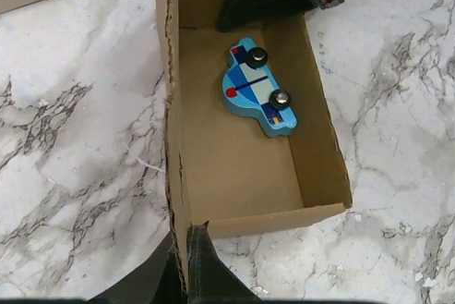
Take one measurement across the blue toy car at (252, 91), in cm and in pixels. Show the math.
True span ≈ 7.6 cm
Endpoints: (230, 50), (276, 136)
Span in the image = √((276 - 230)² + (136 - 50)²) = 98 px
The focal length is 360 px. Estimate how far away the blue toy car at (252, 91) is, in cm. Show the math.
Depth = focal length · true span / span in the image = 360 · 7.6 / 98 = 27.9 cm
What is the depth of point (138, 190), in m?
0.261
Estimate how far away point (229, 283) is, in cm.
8.8
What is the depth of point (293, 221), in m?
0.225
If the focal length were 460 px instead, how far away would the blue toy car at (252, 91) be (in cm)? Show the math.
Depth = focal length · true span / span in the image = 460 · 7.6 / 98 = 35.7 cm
